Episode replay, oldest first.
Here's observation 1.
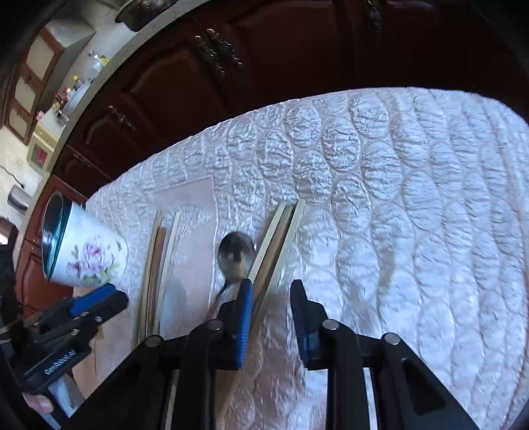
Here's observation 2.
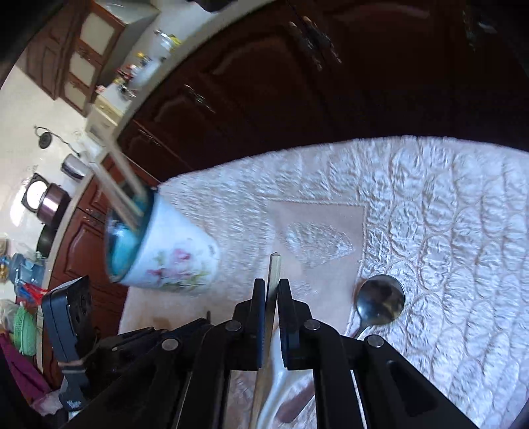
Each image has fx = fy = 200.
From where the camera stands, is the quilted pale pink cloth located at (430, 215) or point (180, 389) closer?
point (180, 389)

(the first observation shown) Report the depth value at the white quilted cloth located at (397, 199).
about 4.9 in

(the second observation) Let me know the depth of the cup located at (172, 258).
about 7.6 in

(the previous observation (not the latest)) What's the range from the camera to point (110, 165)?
about 27.9 in

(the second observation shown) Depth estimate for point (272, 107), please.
about 21.3 in

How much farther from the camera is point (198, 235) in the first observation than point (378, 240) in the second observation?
1.8 in

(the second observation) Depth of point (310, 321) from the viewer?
about 3.1 in

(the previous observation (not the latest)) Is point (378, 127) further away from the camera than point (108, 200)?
no

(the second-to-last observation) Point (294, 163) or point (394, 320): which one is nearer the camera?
point (394, 320)

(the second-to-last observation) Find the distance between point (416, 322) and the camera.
about 3.9 in

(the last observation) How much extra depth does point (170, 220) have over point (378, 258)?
about 1.9 in

